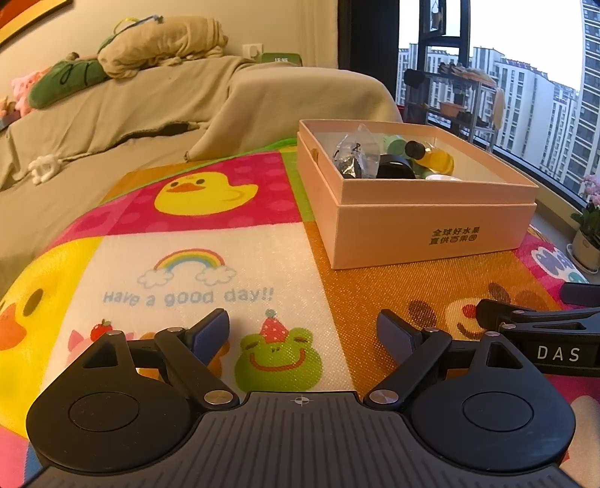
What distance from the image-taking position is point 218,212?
0.887 feet

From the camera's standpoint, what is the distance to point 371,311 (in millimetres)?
171

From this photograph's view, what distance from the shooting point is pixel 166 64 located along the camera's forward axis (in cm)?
77.3

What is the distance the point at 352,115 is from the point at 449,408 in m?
0.462

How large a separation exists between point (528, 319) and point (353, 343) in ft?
0.322

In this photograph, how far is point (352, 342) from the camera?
153mm

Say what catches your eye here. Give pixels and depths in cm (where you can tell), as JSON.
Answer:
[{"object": "play mat", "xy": [195, 270], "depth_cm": 19.9}, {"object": "black cylinder", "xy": [396, 170], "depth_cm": 25.1}, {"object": "crumpled clear plastic bag", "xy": [354, 152]}, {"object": "pale pink cardboard box", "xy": [435, 233], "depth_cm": 19.0}, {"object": "black cap", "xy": [414, 149], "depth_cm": 29.0}, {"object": "covered sofa", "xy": [150, 109], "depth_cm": 82.2}]

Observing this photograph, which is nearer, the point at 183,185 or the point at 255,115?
the point at 183,185

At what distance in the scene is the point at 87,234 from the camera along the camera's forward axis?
0.774 ft

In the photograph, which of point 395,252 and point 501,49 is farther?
point 501,49

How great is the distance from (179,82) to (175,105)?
8.8 cm

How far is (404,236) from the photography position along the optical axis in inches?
7.39

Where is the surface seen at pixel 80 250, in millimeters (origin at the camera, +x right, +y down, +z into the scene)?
(-214, 3, 212)

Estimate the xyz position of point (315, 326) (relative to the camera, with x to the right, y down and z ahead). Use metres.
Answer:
(0.009, 0.047, 0.163)

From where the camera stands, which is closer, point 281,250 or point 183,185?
point 281,250

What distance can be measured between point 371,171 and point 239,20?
1163 millimetres

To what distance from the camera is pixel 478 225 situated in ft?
0.633

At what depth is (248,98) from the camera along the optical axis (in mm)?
385
